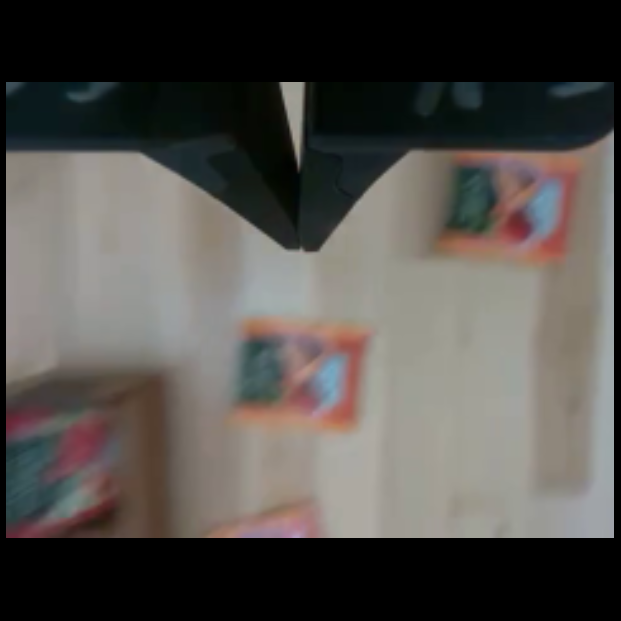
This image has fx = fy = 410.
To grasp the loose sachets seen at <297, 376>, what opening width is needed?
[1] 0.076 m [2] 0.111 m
1
